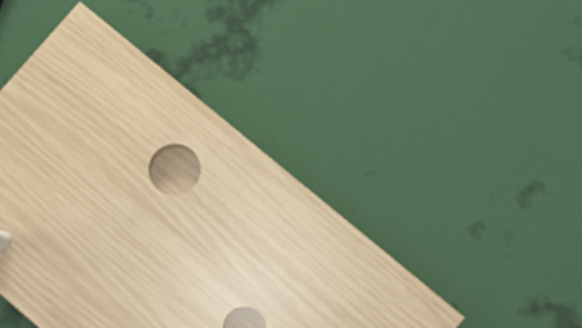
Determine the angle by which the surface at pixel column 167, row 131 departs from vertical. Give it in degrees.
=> 90 deg.
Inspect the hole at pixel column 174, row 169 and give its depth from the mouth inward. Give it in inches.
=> 0.3 inches.
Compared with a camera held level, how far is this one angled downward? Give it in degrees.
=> 79 deg.
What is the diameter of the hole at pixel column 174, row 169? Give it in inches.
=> 0.8 inches.
